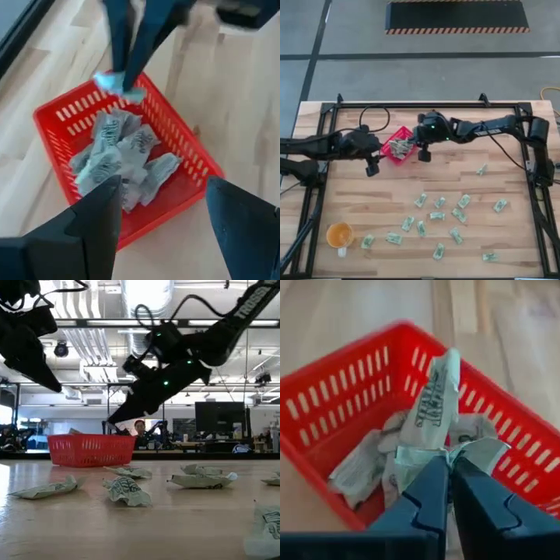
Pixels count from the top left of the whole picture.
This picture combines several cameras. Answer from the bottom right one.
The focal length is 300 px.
the spot at (445, 319) depth from viewpoint ... 301 millimetres
range to the spot at (348, 321) ... 277 millimetres
the spot at (474, 280) distance to camera ... 356 millimetres
the spot at (326, 476) distance from viewpoint ... 184 millimetres
estimated depth of the spot at (472, 346) ... 283 millimetres
